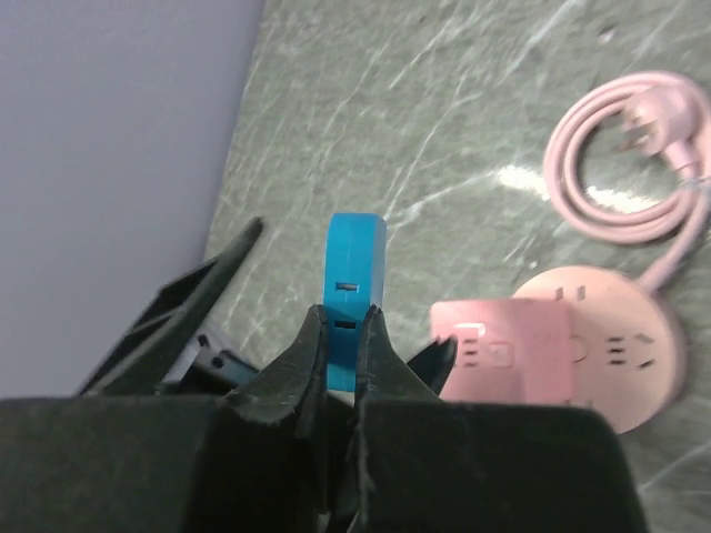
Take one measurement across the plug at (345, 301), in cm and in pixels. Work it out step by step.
True size ≈ 2.1 cm
Edge pixels: (322, 300), (381, 303)
Size in the image = √((381 - 322)² + (303 - 300)²) = 59 px
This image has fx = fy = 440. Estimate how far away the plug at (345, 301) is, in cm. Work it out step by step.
Distance = focal length × true size / size in the image = 440 × 2.1 / 59 = 15.7 cm
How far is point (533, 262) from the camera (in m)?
0.31
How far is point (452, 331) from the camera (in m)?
0.25
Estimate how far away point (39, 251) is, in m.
0.60
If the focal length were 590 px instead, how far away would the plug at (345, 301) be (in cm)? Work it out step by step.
Distance = focal length × true size / size in the image = 590 × 2.1 / 59 = 21.0 cm
